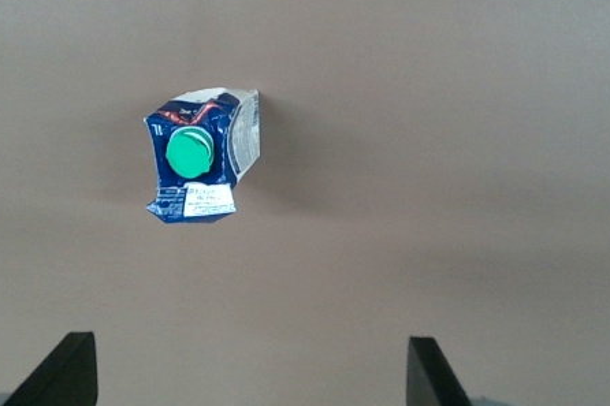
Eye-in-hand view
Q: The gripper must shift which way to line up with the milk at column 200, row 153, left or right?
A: left
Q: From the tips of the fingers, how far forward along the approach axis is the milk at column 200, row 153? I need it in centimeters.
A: 19.7 cm
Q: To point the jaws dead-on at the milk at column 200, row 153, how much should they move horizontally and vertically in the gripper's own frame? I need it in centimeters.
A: left by 4.9 cm, up by 3.9 cm
